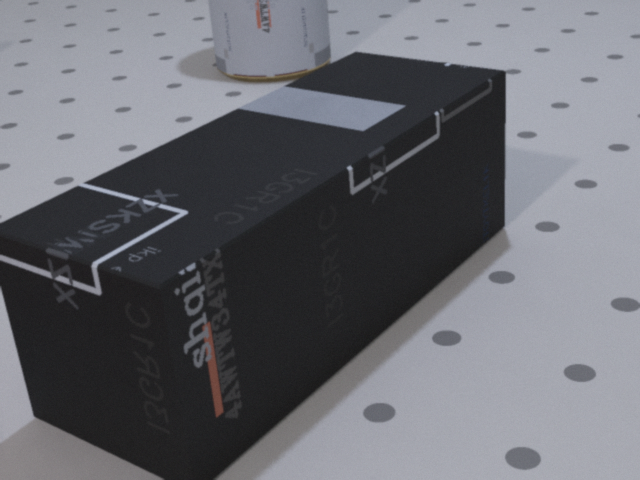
farther one between the spot at (126, 323) and the spot at (191, 120) ... spot at (191, 120)
the box at (251, 257) depth from viewpoint (cm) ... 27.1
depth of the spot at (457, 203) (cm) ... 36.6
the spot at (461, 106) camera distance (cm) ... 35.2
the spot at (154, 276) z distance from camera (cm) ... 24.8
closer to camera (the spot at (347, 275) vs the spot at (605, 130)) ... spot at (347, 275)
